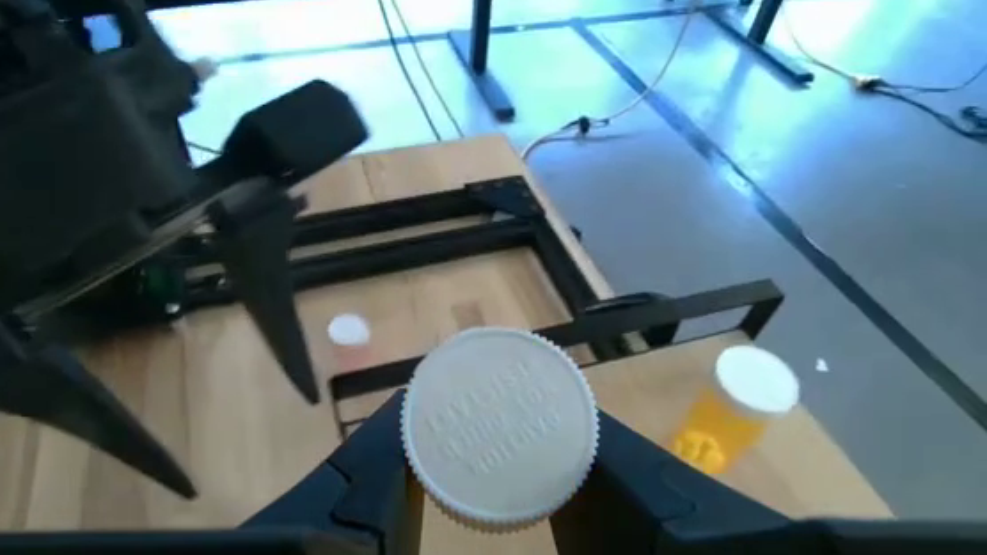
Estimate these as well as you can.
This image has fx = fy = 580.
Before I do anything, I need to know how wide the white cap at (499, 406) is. The real width of the white cap at (499, 406) is roughly 2.6 cm.
